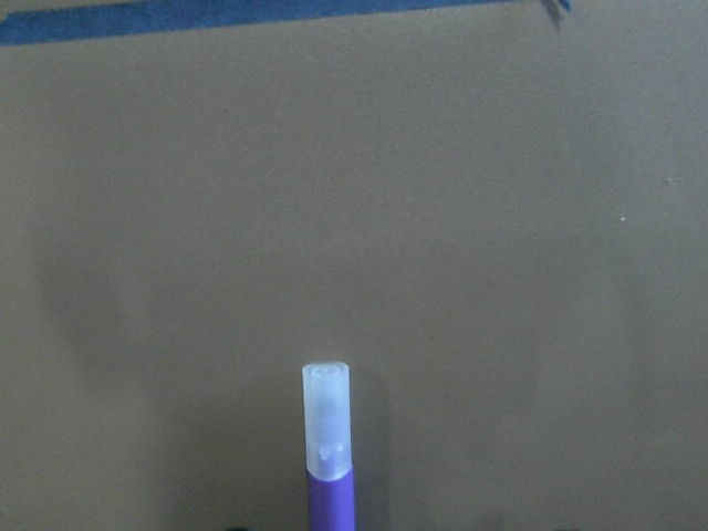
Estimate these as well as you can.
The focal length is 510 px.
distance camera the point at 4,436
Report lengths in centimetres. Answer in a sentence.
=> The distance between the lens and the point at 4,436 is 18.4 centimetres.
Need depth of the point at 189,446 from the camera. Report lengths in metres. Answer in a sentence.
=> From where the picture was taken, the point at 189,446 is about 0.183 metres away.
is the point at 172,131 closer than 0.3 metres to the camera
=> Yes
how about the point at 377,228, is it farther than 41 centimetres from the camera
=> No
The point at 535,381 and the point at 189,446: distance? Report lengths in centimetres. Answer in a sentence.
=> A straight line from the point at 535,381 to the point at 189,446 would be 12.4 centimetres long.
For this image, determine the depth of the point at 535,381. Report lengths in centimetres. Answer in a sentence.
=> From the lens, the point at 535,381 is about 17.7 centimetres away.
